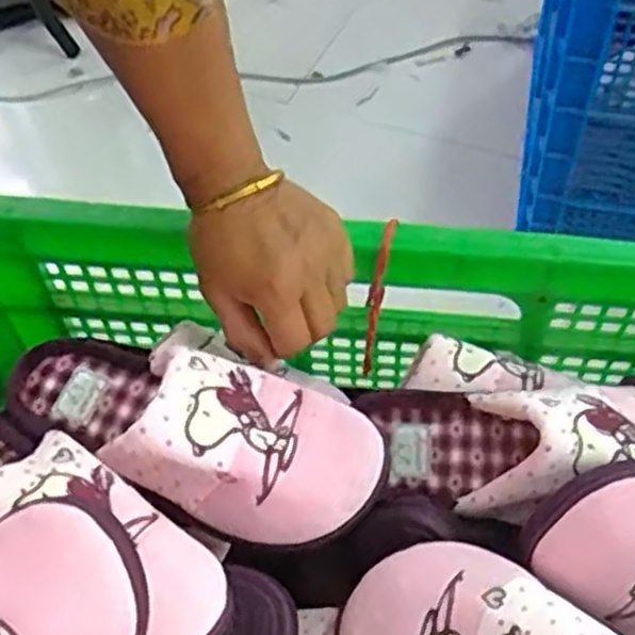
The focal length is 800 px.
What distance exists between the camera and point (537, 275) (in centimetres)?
52.3

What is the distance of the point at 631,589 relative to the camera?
42.1cm

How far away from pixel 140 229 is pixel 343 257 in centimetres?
14.5

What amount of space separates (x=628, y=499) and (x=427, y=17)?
135.4cm

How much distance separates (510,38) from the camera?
1486 millimetres

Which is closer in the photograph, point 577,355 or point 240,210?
point 240,210

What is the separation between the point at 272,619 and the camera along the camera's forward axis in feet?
1.448

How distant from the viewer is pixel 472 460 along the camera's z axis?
512 millimetres

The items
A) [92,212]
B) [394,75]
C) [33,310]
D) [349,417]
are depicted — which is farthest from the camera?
[394,75]

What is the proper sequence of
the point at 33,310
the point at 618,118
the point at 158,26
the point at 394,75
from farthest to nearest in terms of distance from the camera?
the point at 394,75
the point at 618,118
the point at 33,310
the point at 158,26

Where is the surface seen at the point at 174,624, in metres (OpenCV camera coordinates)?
(-0.072, 0.155, 0.404)

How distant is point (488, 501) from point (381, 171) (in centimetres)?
98.6

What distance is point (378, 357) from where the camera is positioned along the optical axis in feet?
2.012

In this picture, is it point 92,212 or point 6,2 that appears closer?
point 92,212

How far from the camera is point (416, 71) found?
1472 mm

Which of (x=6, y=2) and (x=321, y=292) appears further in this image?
(x=6, y=2)

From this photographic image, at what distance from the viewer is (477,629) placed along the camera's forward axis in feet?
1.320

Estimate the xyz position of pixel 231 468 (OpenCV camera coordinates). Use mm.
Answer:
(-48, 85, 453)

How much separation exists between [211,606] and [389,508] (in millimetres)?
128

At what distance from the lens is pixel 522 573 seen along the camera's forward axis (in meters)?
0.423

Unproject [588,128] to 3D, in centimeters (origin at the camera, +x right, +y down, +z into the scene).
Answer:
(34.1, -23.7, 99.4)

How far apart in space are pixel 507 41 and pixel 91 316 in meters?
1.129

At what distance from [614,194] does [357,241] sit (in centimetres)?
65.8
